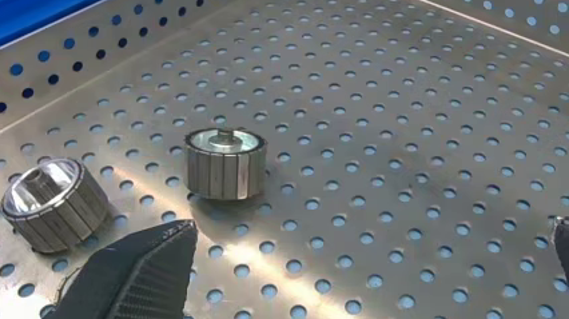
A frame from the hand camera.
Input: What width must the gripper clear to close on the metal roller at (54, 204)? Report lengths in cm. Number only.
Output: 3.7
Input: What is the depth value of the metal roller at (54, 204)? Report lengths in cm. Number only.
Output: 22.0
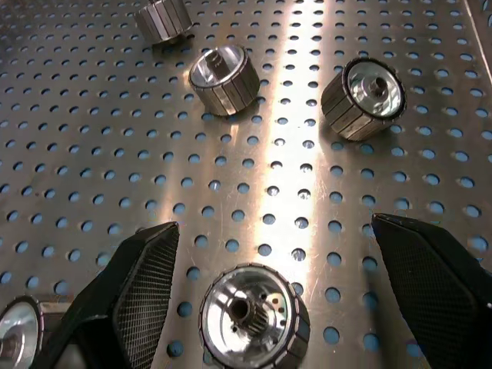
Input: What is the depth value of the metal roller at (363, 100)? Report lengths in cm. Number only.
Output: 14.7
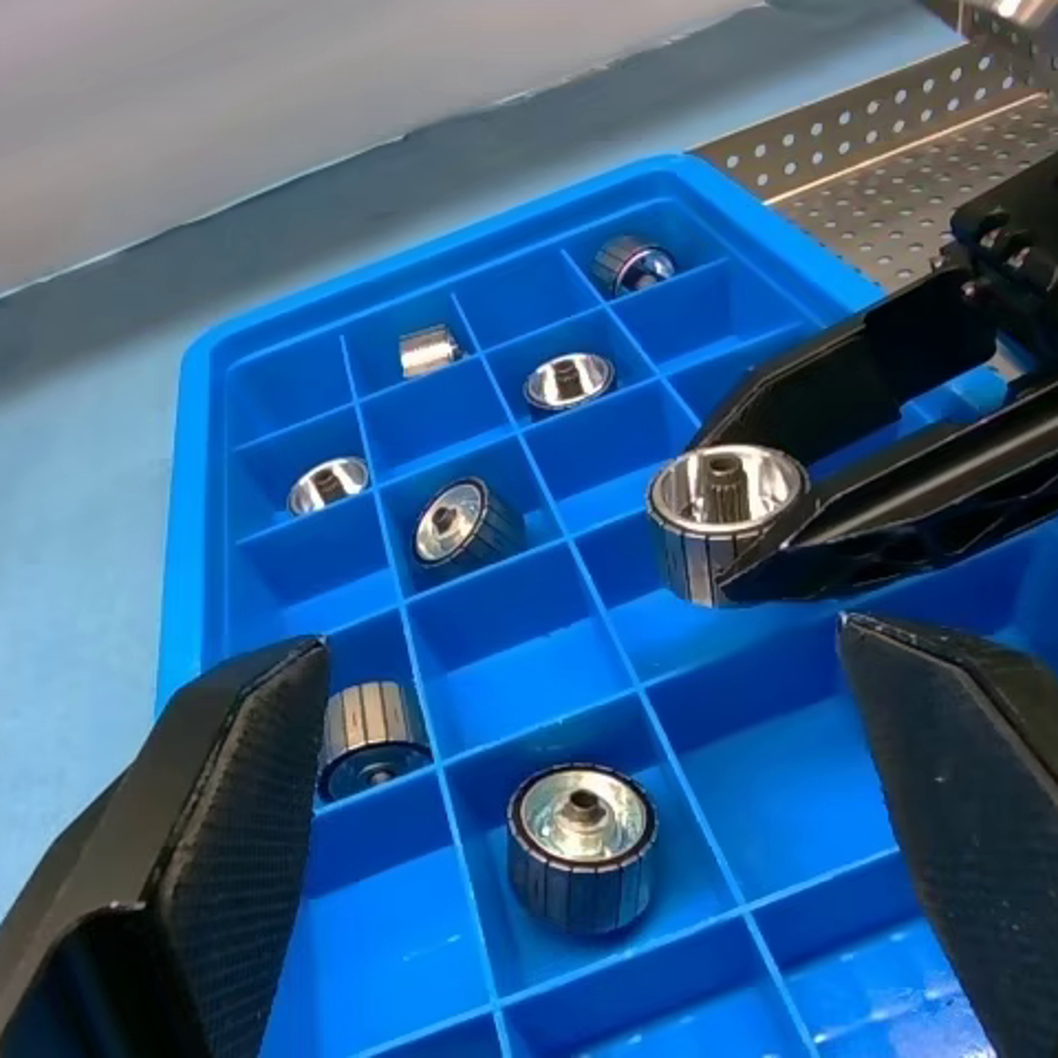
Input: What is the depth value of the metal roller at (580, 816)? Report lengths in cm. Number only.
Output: 20.0
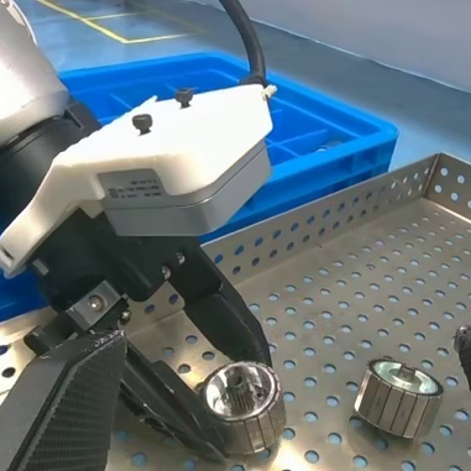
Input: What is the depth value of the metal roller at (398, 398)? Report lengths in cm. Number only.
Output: 21.5
